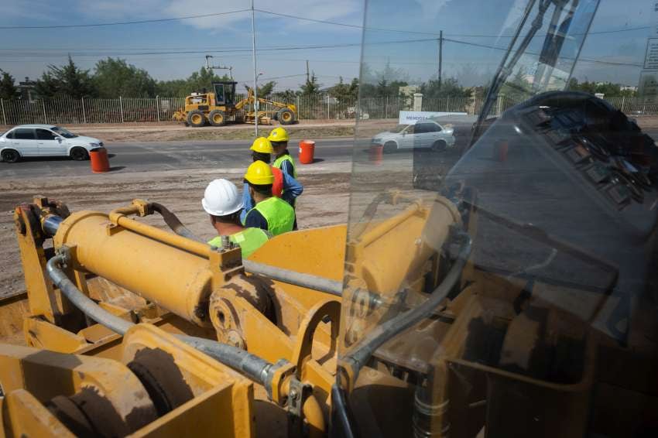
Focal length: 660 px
In three-dimensional space, how far apart are pixel (579, 351) and pixel (313, 247)?
Answer:
Best guess: 2.06 m.
Is the white hard hat located at (221, 198) or pixel (380, 289) the nearer one?
Answer:
That would be pixel (380, 289).
For my depth test, please say which of pixel (579, 351) and pixel (313, 247) is the farther object.
Answer:
Pixel (313, 247).
Estimate how far from the lens pixel (368, 129) is.
Answer:
It's about 2.58 m away.
